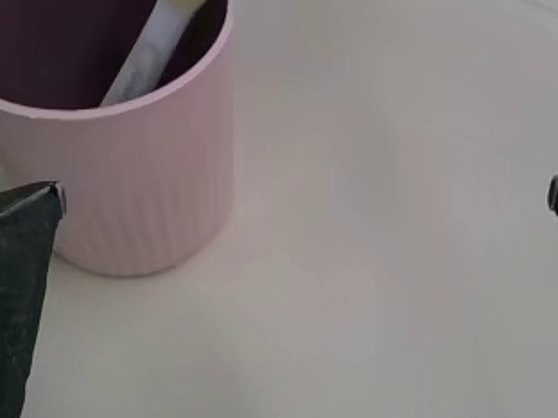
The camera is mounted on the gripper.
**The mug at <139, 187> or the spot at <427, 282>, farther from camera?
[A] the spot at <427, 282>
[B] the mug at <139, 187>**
A

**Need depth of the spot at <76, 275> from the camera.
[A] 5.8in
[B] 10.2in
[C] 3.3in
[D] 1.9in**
B

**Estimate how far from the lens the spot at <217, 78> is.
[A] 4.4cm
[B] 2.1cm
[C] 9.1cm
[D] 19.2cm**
D

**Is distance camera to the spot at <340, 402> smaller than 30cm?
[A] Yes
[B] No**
A

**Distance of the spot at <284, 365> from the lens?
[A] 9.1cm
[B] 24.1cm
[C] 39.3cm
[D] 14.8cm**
B

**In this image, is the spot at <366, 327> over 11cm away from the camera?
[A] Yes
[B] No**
A

